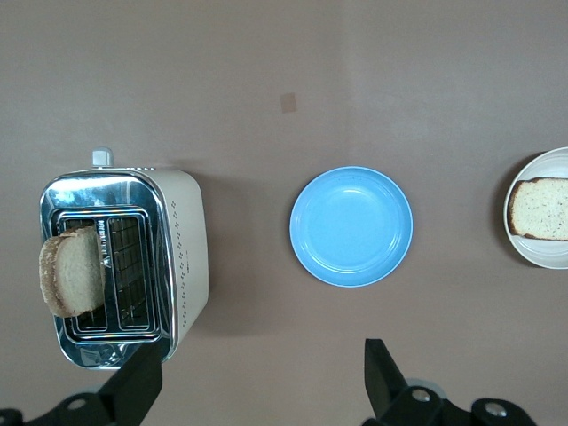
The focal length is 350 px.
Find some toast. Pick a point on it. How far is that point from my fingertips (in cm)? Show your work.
Where the fingertips would meet: pixel (265, 346), depth ≈ 16.4 cm
Toast: pixel (74, 272), depth ≈ 38.7 cm
Ahead = object depth - fingertip depth = 38.7 - 16.4 = 22.3 cm
Right of the fingertips ≈ -23.1 cm
Down from the fingertips ≈ 0.1 cm
Total distance = √(ahead² + right² + down²) = √(22.3² + (-23.1)² + 0.1²) = 32.1 cm
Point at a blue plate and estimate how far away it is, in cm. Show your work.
Pixel: (351, 226)
Opposite edges: (307, 270), (394, 183)
Size in the image = √((394 - 307)² + (270 - 183)²) = 123 px
Real size ≈ 20.0 cm
Depth = focal length × real size / size in the image = 350 × 20.0 / 123 = 56.9 cm
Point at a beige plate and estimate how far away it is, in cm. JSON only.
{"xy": [537, 253], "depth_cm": 56.8}
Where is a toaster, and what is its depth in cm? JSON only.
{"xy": [124, 266], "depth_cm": 42.6}
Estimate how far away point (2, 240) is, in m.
0.592
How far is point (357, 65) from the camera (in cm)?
54.6
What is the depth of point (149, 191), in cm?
39.3
